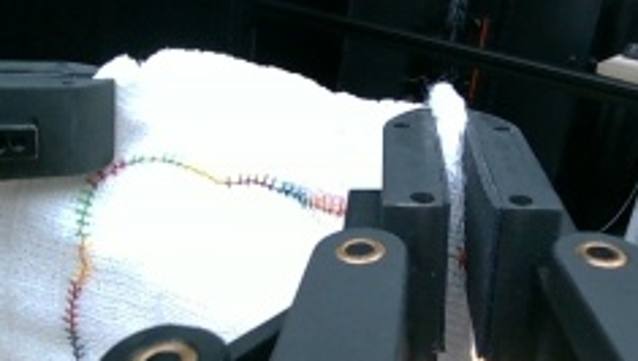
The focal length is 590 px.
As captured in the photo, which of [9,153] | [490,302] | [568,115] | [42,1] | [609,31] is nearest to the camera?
[490,302]

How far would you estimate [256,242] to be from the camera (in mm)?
141

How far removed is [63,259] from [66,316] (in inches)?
0.54

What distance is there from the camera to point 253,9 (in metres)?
1.485

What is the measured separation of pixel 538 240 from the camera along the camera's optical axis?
0.241 ft

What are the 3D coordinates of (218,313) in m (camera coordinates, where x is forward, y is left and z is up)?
(0.140, 0.022, -0.030)

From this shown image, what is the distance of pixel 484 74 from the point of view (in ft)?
6.791

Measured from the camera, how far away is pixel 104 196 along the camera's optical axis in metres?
0.152

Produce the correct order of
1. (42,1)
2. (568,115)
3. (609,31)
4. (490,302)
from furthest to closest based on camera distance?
(609,31), (568,115), (42,1), (490,302)

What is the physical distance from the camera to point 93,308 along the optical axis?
150mm

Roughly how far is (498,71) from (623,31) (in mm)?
940

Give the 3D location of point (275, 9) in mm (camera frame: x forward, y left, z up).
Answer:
(1445, 102, 419)

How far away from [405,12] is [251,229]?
147.2 centimetres

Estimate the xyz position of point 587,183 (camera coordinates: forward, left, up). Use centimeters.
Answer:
(194.1, -92.9, -1.2)

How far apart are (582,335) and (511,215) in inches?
0.72

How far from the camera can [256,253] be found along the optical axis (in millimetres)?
140

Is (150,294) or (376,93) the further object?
(376,93)

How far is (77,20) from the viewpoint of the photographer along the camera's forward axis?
4.236ft

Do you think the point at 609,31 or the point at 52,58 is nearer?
the point at 52,58

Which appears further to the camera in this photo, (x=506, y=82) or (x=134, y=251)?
(x=506, y=82)

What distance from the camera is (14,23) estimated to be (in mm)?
1207

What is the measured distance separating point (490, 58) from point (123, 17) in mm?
817

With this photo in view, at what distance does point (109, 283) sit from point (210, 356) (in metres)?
0.100
